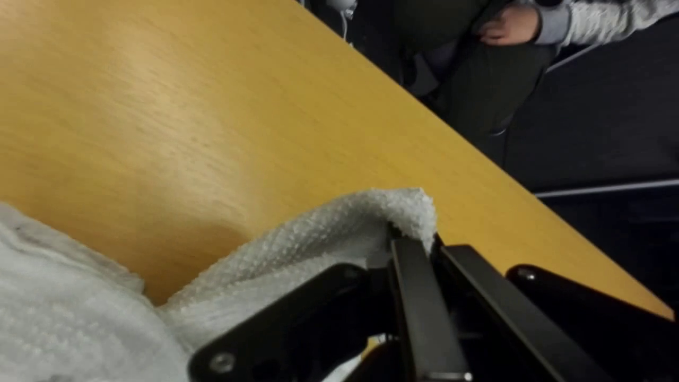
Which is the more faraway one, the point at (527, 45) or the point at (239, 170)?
the point at (527, 45)
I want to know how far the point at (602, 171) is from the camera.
202.8 centimeters
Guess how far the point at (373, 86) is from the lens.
33.1 centimeters
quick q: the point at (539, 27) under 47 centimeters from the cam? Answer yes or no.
no
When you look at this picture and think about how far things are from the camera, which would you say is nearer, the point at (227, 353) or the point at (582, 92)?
the point at (227, 353)
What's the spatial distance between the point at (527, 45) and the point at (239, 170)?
81.8 centimeters
